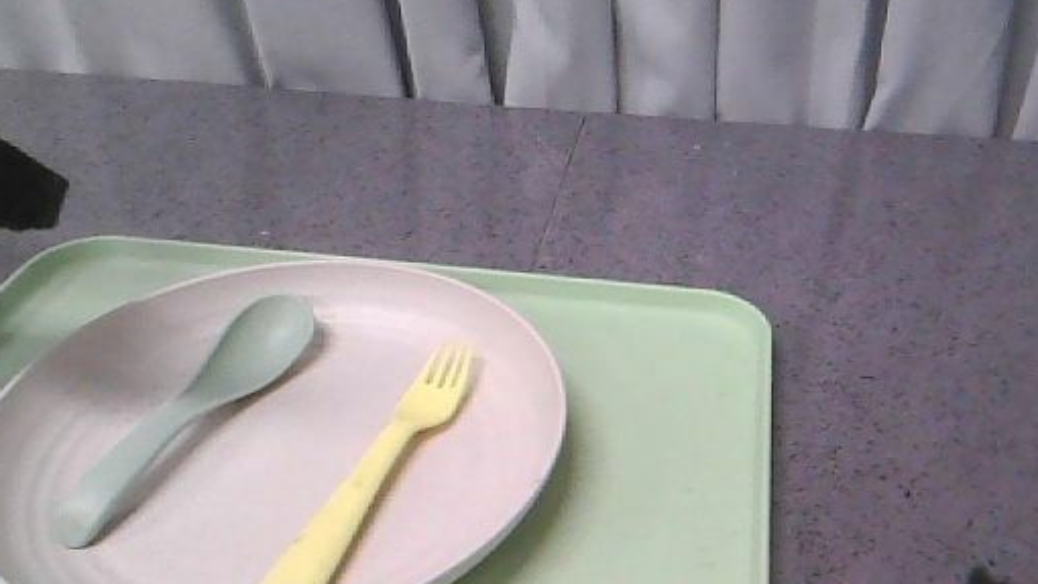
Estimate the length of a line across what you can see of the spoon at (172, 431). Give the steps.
True size ≈ 15.0 cm
Edges: (62, 542), (304, 301)
Size in pixels = √((304 − 62)² + (542 − 301)²) = 342 px
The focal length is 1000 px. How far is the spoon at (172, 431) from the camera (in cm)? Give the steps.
Distance = focal length × true size / size in pixels = 1000 × 15.0 / 342 = 43.9 cm
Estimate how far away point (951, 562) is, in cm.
38.8
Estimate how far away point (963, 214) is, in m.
0.60
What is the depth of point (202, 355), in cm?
46.3
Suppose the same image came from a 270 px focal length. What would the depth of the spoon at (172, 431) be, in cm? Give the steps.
Distance = focal length × true size / size in pixels = 270 × 15.0 / 342 = 11.8 cm
